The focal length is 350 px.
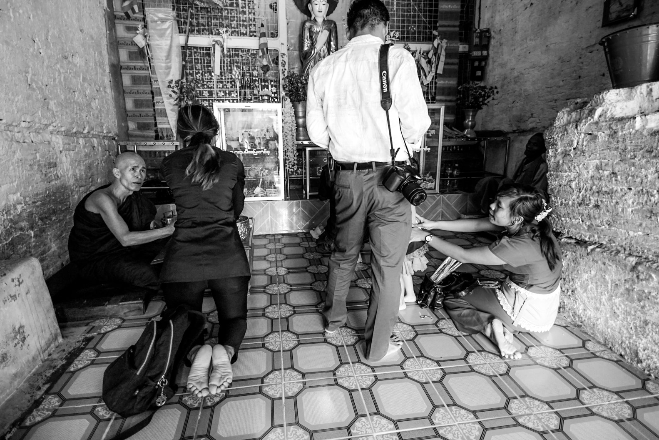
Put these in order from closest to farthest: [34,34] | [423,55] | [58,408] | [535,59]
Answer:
[58,408], [34,34], [535,59], [423,55]

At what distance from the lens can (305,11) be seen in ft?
21.3

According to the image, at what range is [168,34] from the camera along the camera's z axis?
6.10 meters

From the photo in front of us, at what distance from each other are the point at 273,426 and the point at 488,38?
7502 mm

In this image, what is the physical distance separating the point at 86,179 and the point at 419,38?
6.25 m

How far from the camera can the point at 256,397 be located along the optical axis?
81.4 inches

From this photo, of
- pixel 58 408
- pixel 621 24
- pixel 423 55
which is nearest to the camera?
pixel 58 408

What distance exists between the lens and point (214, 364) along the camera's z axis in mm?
2165

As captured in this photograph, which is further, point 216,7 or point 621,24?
point 216,7

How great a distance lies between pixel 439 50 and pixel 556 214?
17.1 ft

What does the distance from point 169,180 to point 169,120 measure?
15.9 feet

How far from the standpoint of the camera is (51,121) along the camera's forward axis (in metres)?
3.53

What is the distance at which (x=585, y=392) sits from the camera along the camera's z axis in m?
2.10

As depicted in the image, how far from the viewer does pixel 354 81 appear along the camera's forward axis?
2.15 meters

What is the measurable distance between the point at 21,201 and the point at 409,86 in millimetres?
3260

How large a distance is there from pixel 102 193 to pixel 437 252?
11.7 ft

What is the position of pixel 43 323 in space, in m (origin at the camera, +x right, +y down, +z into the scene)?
(-1.93, 0.69, 2.42)

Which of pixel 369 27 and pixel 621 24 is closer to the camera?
pixel 369 27

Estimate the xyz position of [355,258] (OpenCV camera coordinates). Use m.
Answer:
(0.18, 0.26, 2.40)

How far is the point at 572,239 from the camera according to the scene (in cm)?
279

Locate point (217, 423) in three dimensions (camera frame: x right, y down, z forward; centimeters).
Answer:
(-58, 106, 189)

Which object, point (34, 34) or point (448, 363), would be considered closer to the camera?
point (448, 363)

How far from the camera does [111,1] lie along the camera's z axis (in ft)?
18.7
